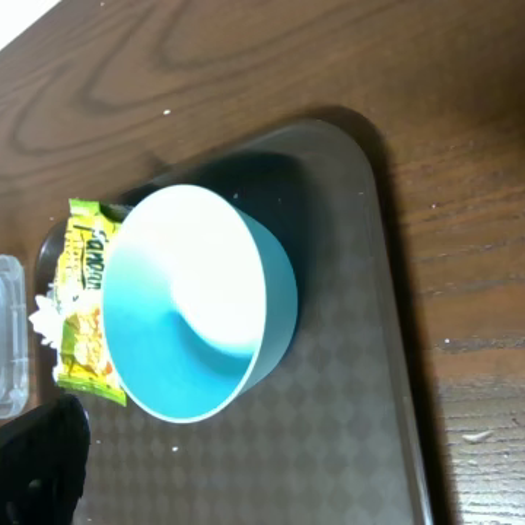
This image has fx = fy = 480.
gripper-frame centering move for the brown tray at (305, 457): 0.4 cm left and 12.6 cm down
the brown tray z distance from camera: 24.8 cm
